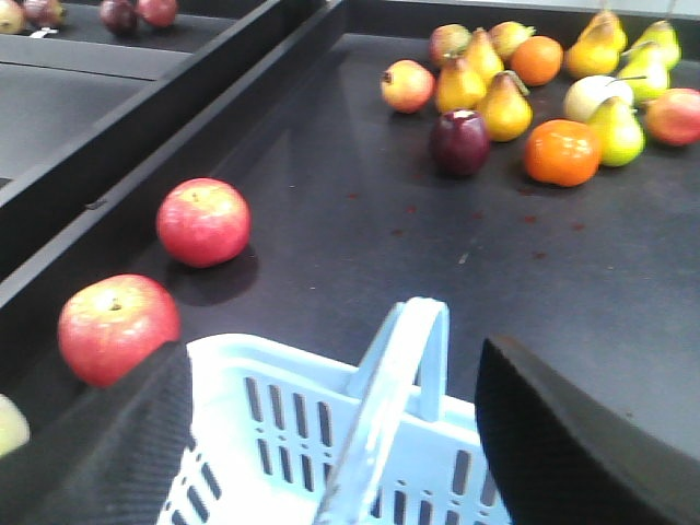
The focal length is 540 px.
the spot at x=545, y=16 distance from the spot at x=513, y=123 (m): 0.388
camera depth of the spot at x=545, y=16 (m): 0.997
the spot at x=124, y=461 distance to camera (m): 0.084
distance from camera to the spot at x=350, y=415 (m): 0.312
camera-nearest of the spot at x=228, y=420 and the spot at x=513, y=123: spot at x=228, y=420
front-most of the spot at x=395, y=166, the spot at x=392, y=245: spot at x=392, y=245
